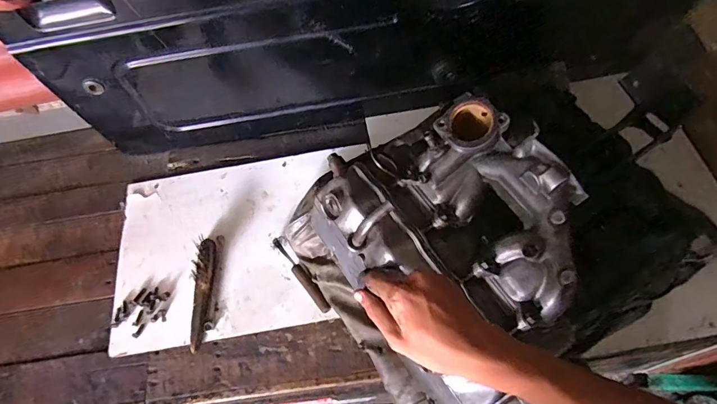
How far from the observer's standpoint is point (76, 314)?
31.91 inches

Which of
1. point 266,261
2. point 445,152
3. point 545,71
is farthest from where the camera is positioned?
point 266,261

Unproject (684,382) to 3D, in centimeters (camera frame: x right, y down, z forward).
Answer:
(91.4, 50.5, 120.7)

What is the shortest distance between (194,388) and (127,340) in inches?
6.20

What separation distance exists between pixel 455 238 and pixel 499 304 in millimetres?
98

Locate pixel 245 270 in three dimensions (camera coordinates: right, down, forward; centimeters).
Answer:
(-21.4, 13.1, 81.5)

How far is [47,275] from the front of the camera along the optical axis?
0.864m

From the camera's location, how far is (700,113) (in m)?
0.821

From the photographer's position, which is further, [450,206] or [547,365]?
[450,206]

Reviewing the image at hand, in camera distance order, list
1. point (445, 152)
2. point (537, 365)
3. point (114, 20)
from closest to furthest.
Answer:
1. point (537, 365)
2. point (445, 152)
3. point (114, 20)

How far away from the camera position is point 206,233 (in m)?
0.846

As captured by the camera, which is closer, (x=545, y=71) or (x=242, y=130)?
(x=545, y=71)

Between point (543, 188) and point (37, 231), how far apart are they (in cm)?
98.3

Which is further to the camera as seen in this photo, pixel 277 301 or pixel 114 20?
pixel 277 301

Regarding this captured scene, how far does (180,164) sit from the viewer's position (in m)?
0.949

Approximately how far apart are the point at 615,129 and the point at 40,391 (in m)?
1.066

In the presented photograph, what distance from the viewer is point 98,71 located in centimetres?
74.6

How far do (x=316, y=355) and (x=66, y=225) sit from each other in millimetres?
606

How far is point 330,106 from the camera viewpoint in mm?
935

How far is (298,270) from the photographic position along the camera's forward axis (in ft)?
2.622

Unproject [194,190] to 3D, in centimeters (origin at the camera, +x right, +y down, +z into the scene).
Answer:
(-35.0, -2.5, 91.5)

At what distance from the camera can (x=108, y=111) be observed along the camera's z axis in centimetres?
82.4

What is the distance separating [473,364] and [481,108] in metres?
0.294
